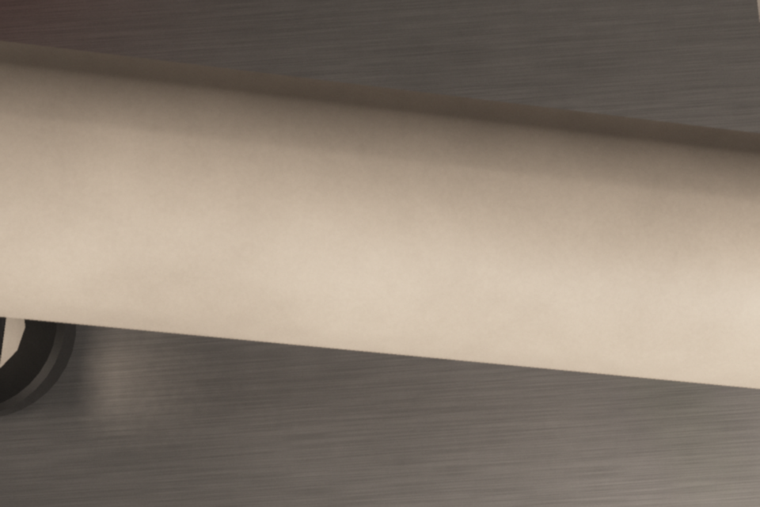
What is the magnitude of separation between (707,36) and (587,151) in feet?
1.866

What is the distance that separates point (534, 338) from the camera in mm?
303

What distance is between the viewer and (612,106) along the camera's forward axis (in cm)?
82.5

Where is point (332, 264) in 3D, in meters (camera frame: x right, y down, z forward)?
(-0.011, 0.002, 0.288)

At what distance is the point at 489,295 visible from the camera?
29.3 cm

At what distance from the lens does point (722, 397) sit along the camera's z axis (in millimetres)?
794

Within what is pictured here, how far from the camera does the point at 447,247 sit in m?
0.289

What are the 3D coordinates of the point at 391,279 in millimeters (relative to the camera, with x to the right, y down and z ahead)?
(3, 6, 290)

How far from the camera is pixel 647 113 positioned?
82.4cm

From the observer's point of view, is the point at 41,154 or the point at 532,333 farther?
the point at 532,333

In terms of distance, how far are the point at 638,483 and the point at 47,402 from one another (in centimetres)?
37.5

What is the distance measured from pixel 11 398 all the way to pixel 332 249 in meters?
0.532

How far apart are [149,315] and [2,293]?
1.32 inches

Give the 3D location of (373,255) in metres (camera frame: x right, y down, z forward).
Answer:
(-0.002, 0.000, 0.288)

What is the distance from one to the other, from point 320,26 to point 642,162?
1.837 feet

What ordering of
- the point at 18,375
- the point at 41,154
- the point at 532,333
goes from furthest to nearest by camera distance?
the point at 18,375, the point at 532,333, the point at 41,154

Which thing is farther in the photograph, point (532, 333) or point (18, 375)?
point (18, 375)

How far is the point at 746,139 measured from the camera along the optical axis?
318 mm

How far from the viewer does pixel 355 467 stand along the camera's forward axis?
2.594ft

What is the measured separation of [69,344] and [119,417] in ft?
0.185

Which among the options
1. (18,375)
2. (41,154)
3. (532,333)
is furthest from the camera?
(18,375)

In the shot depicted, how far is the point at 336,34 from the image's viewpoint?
2.742ft

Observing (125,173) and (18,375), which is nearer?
(125,173)
